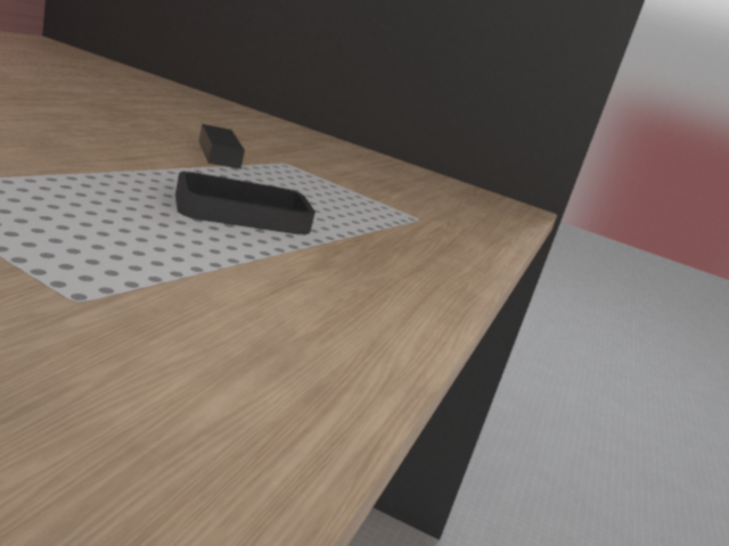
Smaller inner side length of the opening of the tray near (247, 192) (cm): 7.3cm
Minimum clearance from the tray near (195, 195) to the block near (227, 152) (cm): 13.6cm
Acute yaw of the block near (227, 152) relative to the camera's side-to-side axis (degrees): 71 degrees
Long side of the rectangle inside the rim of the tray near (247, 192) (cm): 12.2cm
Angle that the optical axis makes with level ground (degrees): 20 degrees
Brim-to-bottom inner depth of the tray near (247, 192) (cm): 1.6cm
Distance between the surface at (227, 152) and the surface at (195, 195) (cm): 22.6cm
